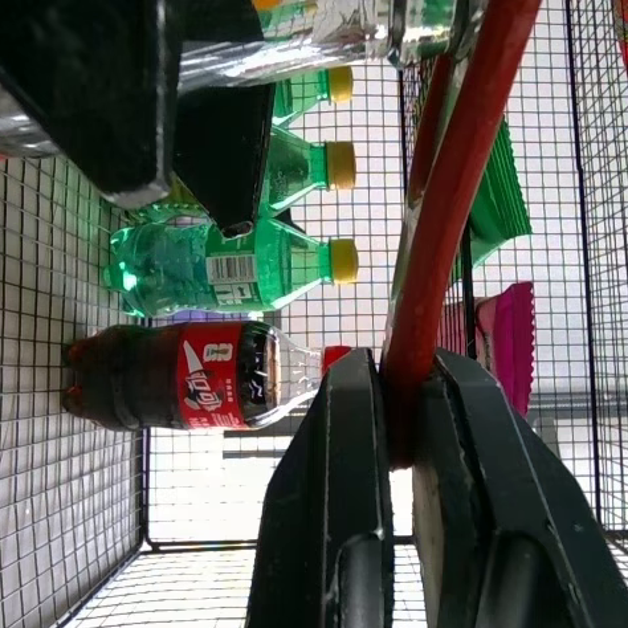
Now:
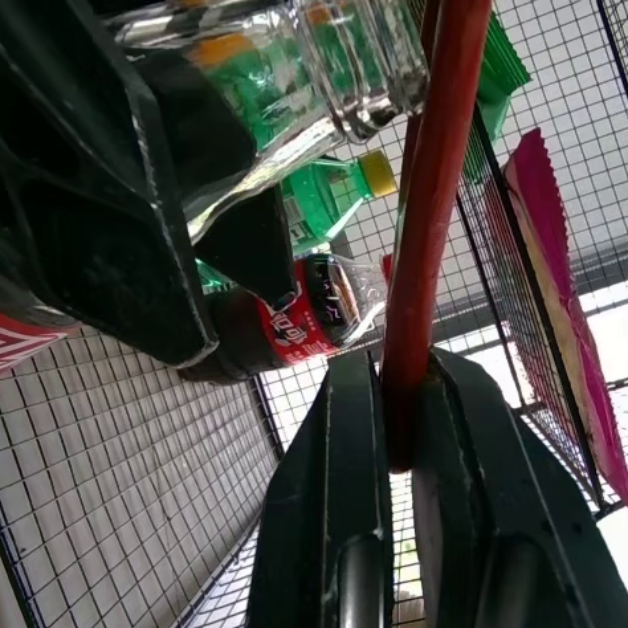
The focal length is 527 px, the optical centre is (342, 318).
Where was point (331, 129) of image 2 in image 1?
moved
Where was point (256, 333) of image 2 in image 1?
[166, 383]
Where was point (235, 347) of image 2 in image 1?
[137, 393]
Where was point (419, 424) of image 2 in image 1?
on the gripper
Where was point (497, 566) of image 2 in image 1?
on the gripper
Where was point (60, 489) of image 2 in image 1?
out of view
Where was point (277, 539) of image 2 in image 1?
on the gripper
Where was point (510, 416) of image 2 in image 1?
on the gripper
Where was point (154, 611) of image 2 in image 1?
out of view
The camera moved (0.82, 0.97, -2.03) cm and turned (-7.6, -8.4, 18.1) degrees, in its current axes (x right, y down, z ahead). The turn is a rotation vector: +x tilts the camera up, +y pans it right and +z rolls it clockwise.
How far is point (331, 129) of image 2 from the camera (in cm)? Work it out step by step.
Same point in image 1: it moved, so can't triangulate
Depth by eye ~ 8.6 cm
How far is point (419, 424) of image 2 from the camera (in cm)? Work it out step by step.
Same point in image 1: it moves with the camera, so can't triangulate
Depth by eye ~ 8.2 cm
